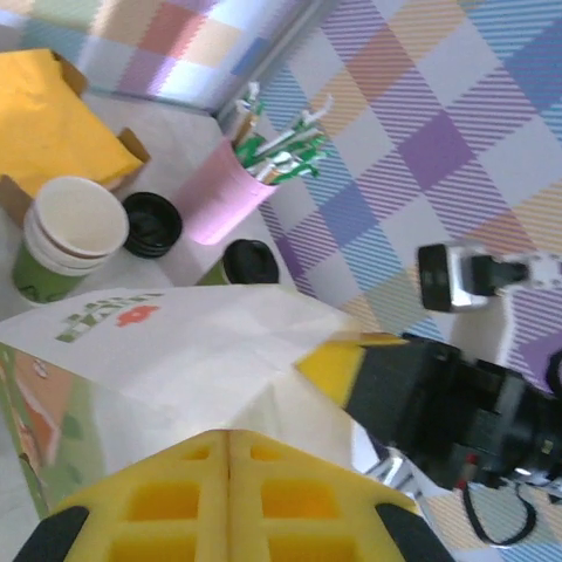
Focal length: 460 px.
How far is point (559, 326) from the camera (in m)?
0.60
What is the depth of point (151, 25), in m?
0.71
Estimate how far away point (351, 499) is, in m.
0.06
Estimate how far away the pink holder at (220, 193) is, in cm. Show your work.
Physical size ≈ 9.8 cm
Edges: (194, 173), (241, 220)
Size in pixels = √((241 - 194)² + (220 - 173)²) = 66 px
Distance from the camera = focal length · physical size / size in pixels = 460 · 9.8 / 66 = 68.3 cm
